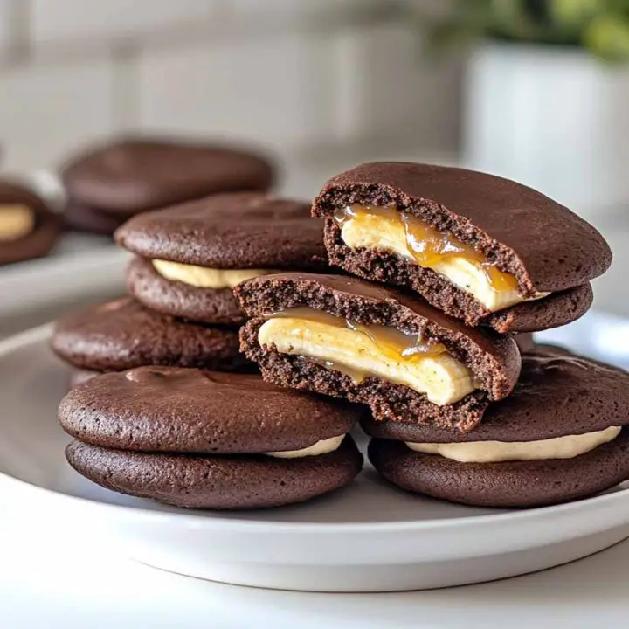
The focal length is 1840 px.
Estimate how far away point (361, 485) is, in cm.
48.1
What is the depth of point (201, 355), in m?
0.509
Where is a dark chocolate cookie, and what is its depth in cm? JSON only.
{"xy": [200, 411], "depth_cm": 45.0}
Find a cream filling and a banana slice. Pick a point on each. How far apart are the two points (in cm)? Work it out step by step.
Cream filling: at (520, 447), depth ≈ 46.2 cm
Banana slice: at (368, 358), depth ≈ 47.0 cm
Offset in the image plane ≈ 4.4 cm
Depth offset = 47.0 - 46.2 = 0.8 cm
Distance = √(offset in the image plane² + depth offset²) = √(4.4² + 0.8²) = 4.5 cm
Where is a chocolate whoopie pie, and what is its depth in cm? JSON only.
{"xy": [208, 438], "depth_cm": 44.6}
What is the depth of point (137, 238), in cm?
52.7
